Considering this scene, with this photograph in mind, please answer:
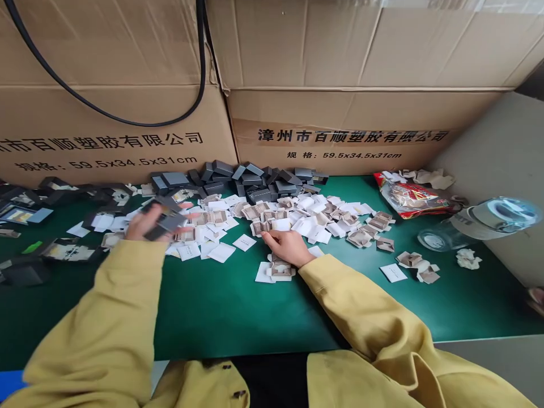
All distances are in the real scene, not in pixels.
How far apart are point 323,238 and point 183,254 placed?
312 millimetres

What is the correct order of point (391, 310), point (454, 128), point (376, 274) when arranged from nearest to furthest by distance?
point (391, 310) < point (376, 274) < point (454, 128)

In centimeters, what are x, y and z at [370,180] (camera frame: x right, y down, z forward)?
(33.3, -10.5, 60.4)

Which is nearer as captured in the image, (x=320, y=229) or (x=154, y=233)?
(x=154, y=233)

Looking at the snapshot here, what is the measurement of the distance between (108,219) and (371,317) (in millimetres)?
592

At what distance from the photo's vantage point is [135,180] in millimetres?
525

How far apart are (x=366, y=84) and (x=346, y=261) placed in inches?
18.39

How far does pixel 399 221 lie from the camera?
0.46 metres

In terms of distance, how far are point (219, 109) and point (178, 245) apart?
38.7cm

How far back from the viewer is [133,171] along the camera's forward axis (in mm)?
488

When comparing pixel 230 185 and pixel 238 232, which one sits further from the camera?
pixel 230 185

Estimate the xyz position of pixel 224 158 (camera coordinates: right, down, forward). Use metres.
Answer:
(-0.127, -0.165, 0.496)

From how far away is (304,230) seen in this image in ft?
1.42

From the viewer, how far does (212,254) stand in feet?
1.31

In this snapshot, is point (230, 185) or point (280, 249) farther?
point (230, 185)

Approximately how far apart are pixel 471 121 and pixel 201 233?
0.73m

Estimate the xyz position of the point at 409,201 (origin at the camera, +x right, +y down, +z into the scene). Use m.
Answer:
(0.384, -0.008, 0.492)

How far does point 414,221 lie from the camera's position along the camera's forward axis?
1.518 ft

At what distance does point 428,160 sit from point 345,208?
1.151 ft

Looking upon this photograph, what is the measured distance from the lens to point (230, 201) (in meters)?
0.49

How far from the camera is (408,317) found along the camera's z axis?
0.856 feet

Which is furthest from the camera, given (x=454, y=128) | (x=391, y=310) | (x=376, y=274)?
(x=454, y=128)

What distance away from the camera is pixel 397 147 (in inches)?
18.85
